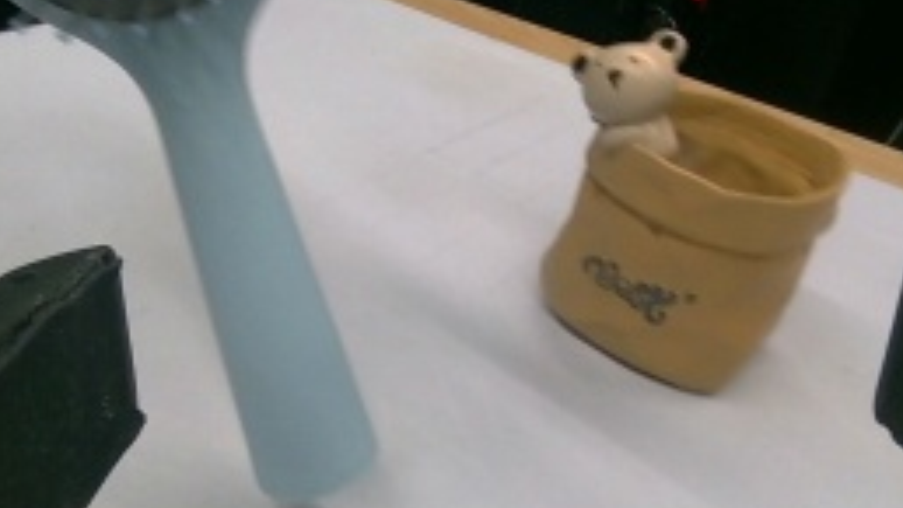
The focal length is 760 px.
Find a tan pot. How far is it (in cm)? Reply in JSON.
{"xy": [687, 268], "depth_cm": 22.7}
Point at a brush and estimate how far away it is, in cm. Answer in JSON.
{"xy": [229, 232], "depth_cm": 16.3}
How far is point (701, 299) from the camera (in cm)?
23.1
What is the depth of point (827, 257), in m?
0.33
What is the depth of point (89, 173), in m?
0.34
